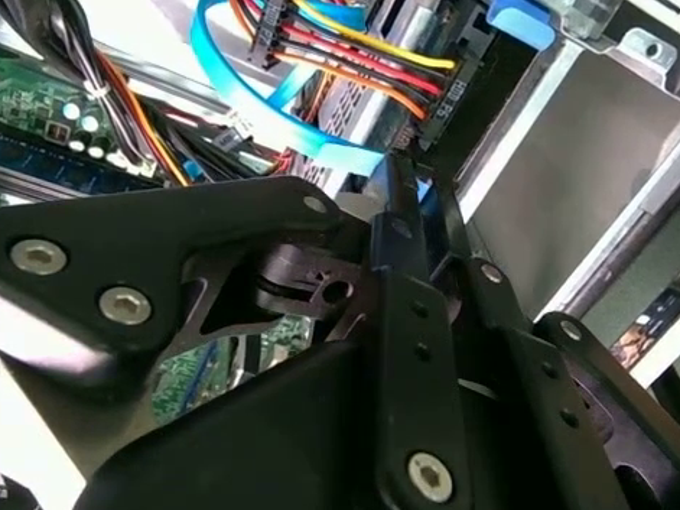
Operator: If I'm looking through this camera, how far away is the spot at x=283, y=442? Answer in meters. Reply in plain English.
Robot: The scene depth at the spot at x=283, y=442 is 0.07m.
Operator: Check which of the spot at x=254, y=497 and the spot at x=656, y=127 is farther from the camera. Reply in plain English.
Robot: In this photo, of the spot at x=254, y=497 and the spot at x=656, y=127, the more distant one is the spot at x=656, y=127.
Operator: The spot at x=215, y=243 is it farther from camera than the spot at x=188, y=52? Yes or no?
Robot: no
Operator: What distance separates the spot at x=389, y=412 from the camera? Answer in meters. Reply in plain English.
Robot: Relative to the camera, the spot at x=389, y=412 sits at a depth of 0.07m.
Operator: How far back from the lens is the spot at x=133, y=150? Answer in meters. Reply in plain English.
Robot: The spot at x=133, y=150 sits 0.25m from the camera.
